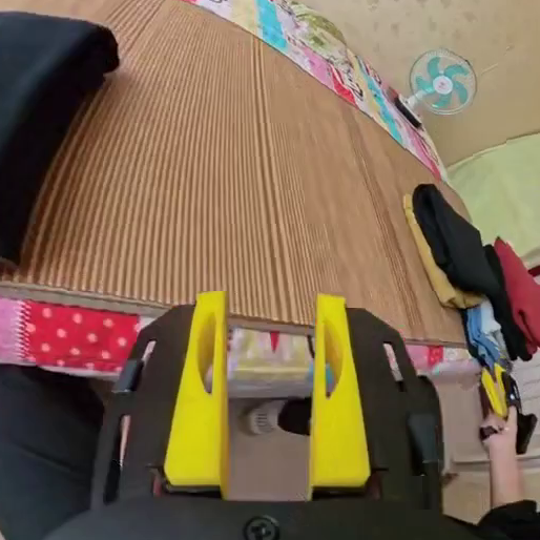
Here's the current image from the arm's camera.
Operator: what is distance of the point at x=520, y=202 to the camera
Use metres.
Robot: 1.509 m
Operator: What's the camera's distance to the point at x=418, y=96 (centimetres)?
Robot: 121.8 cm
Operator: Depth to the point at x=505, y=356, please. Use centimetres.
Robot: 65.2 cm
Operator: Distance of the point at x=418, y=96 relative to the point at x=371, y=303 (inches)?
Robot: 52.1 in
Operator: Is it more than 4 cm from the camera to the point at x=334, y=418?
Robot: Yes
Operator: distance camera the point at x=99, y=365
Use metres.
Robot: 0.233 m
